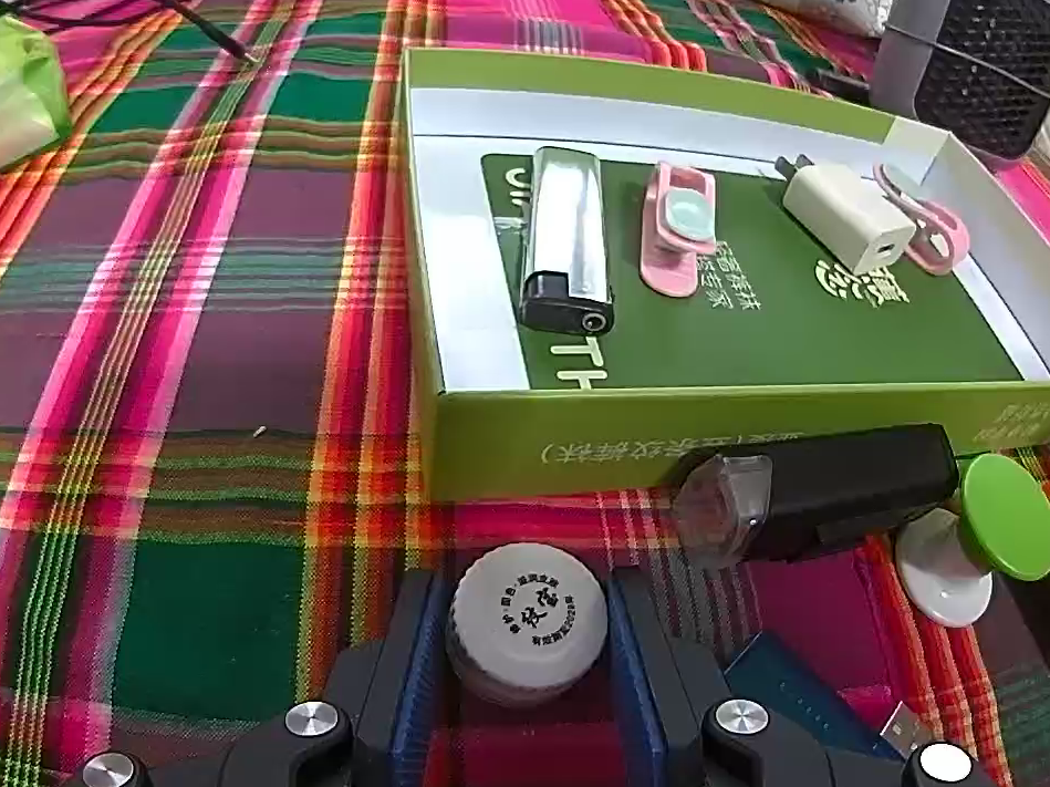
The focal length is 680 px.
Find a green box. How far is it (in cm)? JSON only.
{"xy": [474, 422], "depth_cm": 11.9}
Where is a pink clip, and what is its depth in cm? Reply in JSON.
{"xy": [928, 224], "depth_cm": 21.5}
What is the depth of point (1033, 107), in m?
0.267
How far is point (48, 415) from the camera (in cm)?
13.8
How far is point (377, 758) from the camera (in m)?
0.072
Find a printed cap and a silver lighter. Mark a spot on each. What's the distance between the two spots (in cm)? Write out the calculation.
Printed cap: at (525, 617), depth ≈ 11.1 cm
Silver lighter: at (567, 239), depth ≈ 18.1 cm
Difference across the image ≈ 8.2 cm
Depth difference = 18.1 − 11.1 = 7.0 cm
Distance = √(difference across the image² + depth difference²) = √(8.2² + 7.0²) = 10.8 cm
